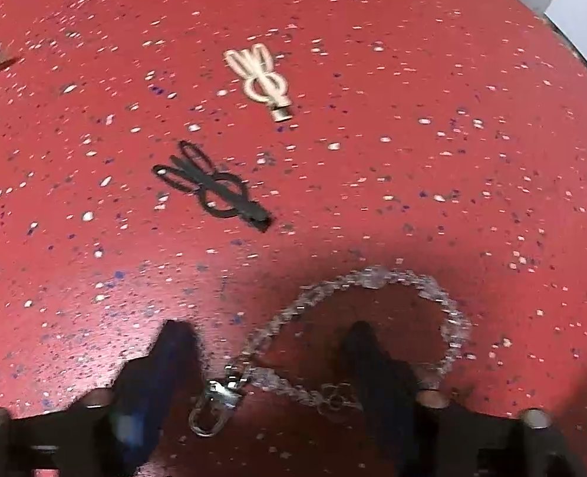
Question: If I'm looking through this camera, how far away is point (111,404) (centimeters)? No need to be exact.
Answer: 7 centimeters

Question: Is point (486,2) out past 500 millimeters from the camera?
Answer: nope

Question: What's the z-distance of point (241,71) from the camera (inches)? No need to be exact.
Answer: 7 inches

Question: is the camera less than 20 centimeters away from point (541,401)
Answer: yep

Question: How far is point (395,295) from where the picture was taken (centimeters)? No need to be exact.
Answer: 13 centimeters

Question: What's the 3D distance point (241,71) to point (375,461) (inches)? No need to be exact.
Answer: 7 inches

